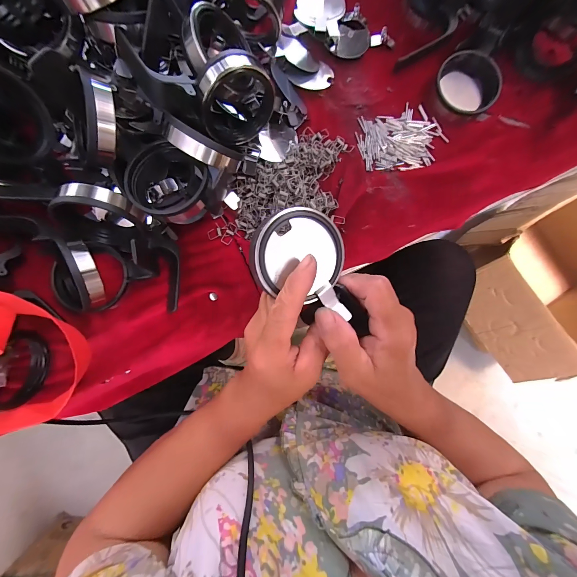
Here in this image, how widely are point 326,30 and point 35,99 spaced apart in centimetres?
31.1

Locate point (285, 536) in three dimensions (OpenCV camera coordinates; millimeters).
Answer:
(-2, 174, 187)

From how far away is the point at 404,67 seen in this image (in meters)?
0.320

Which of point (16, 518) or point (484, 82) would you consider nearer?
point (484, 82)

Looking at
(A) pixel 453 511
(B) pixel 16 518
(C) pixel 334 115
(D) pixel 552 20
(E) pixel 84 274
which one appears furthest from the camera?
(B) pixel 16 518

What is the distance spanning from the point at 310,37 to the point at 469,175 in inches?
9.92

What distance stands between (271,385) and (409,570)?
140 mm

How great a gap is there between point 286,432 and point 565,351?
795 millimetres

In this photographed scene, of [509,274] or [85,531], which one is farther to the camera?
[509,274]

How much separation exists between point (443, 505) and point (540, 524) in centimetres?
7.9

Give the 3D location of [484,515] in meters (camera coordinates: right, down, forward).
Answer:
(0.138, 0.160, 0.187)

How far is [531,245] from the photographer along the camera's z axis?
3.770ft

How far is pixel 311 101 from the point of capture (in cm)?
31.0

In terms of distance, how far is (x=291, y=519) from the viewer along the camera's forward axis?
7.81 inches

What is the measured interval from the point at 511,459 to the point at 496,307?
57.9 centimetres

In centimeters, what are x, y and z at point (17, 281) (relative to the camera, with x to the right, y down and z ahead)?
(-28.1, -0.7, 27.6)

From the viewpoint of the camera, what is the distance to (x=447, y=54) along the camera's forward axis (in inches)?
12.35

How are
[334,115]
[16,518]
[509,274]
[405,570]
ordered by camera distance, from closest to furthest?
[405,570] → [334,115] → [509,274] → [16,518]

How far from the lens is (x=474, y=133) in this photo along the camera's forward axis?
1.044ft

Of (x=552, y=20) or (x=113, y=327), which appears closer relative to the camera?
(x=113, y=327)

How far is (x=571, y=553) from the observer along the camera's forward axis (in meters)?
0.180

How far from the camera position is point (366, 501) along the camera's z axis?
0.207 m

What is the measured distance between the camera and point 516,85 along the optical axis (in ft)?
1.104
